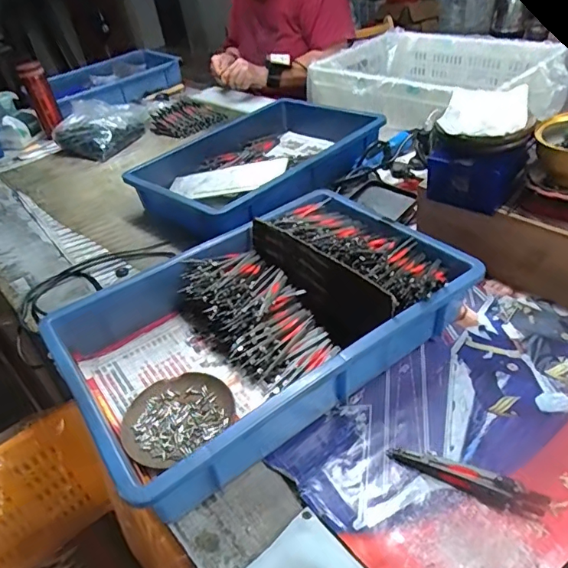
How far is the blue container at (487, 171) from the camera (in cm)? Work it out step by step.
Endpoints: (427, 159), (527, 159)
Physical span ≈ 12.4 cm
Span in pixels = 527 - 427 = 100 px
Focal length ≈ 480 px
Distance = focal length × physical span / span in pixels = 480 × 12.4 / 100 = 59.5 cm
